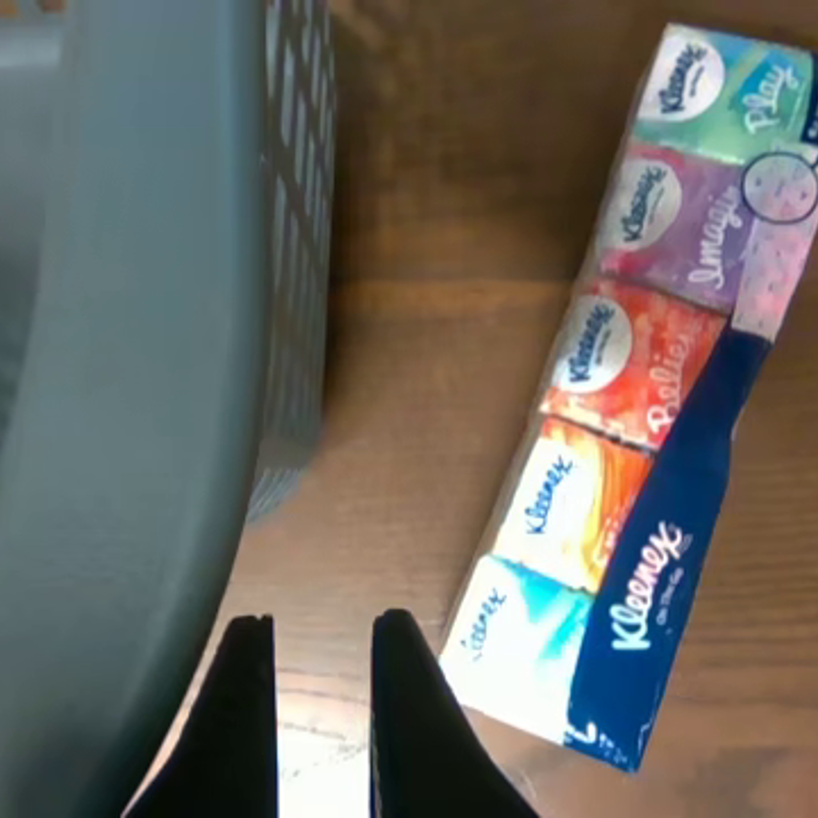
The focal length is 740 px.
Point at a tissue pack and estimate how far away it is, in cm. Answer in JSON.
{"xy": [646, 432], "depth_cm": 25.3}
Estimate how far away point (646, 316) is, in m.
0.258
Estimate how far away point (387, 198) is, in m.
0.346
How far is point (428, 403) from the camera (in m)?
0.329
